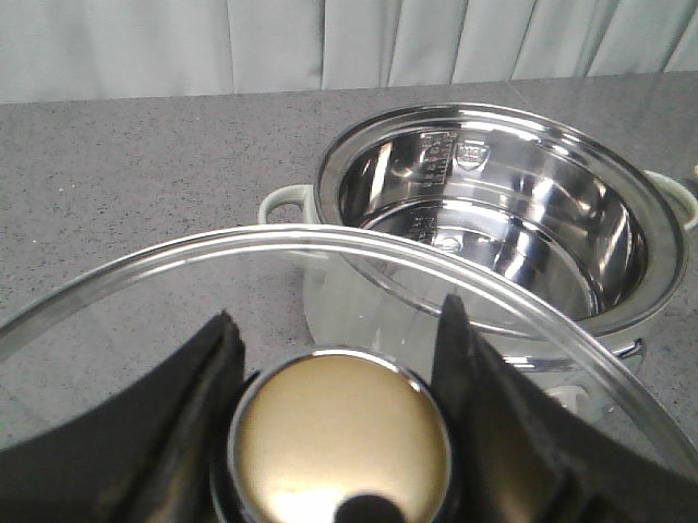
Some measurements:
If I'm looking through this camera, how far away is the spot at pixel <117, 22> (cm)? 60.9
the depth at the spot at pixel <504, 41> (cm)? 74.2
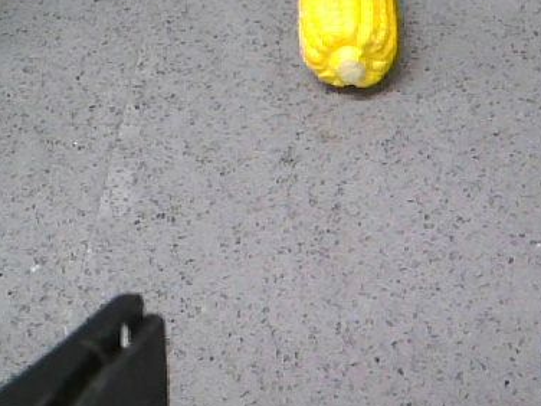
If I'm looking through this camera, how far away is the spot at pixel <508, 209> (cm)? 32.0
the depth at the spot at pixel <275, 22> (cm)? 39.1
